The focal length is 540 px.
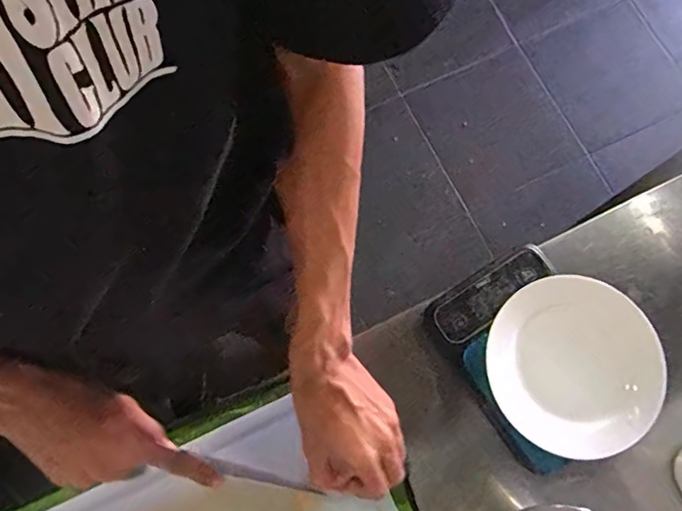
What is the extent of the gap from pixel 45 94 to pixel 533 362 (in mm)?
472

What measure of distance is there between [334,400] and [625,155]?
1472 mm

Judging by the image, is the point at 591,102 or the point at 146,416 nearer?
the point at 146,416

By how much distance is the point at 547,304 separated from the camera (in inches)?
21.00

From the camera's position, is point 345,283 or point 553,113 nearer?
point 345,283

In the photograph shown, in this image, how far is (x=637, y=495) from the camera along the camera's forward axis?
23.63 inches

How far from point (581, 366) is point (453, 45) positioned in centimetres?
149.0

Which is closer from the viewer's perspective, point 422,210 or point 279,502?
point 279,502

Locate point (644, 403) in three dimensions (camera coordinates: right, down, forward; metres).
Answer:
(0.288, 0.141, 0.510)

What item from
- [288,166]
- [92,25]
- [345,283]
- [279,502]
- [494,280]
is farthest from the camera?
[494,280]

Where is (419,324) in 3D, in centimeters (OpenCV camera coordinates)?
(8.3, 7.3, 56.7)

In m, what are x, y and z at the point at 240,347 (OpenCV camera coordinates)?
(-0.103, 0.094, 0.548)

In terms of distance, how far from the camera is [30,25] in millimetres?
159

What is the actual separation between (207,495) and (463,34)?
165.6 cm

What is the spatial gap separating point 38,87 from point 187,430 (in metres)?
0.41

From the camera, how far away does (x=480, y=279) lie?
1.833ft

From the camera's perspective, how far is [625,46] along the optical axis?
5.758 ft

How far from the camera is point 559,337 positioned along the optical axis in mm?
529

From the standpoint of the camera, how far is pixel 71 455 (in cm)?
41.1

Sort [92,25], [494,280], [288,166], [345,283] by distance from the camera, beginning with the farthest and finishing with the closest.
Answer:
[494,280] > [345,283] > [288,166] > [92,25]

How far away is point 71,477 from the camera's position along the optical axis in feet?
1.36

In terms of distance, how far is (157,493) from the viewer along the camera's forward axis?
494 mm

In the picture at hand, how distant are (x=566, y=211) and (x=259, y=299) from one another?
132.9cm
